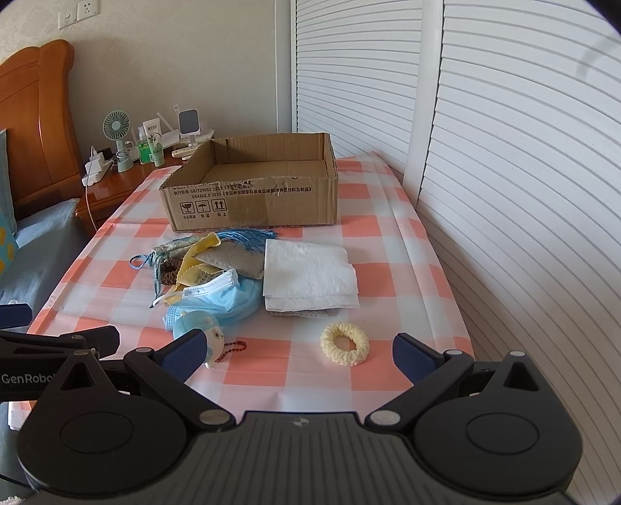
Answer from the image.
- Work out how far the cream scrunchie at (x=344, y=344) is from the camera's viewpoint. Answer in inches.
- 10.6in.
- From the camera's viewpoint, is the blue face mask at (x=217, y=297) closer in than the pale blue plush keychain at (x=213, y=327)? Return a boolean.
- False
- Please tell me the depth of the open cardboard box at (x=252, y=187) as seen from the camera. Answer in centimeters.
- 37.3cm.
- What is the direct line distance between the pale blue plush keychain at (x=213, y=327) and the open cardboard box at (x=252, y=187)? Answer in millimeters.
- 207mm.
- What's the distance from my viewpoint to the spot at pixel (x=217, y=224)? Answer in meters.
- 0.414m.
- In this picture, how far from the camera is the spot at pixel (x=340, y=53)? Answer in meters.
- 0.644m.
